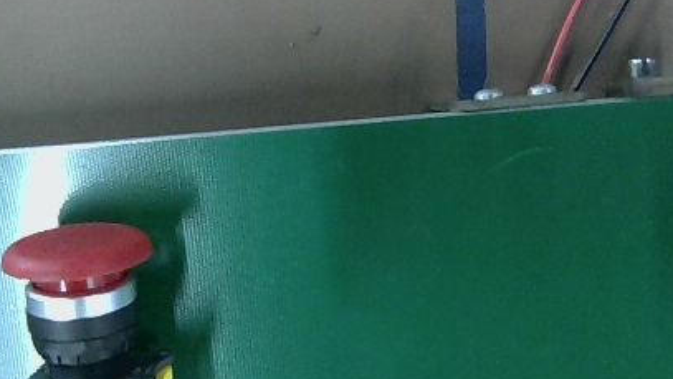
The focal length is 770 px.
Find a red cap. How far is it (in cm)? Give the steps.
Position in the image: (75, 259)
Opposite edges: (2, 269), (153, 250)
Size in the image = √((153 − 2)² + (269 − 250)²) = 152 px
Physical size ≈ 4.0 cm
Distance = focal length × physical size / size in the image = 770 × 4.0 / 152 = 20.3 cm
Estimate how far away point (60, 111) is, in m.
0.294
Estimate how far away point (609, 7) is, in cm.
26.7
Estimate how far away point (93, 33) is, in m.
0.290
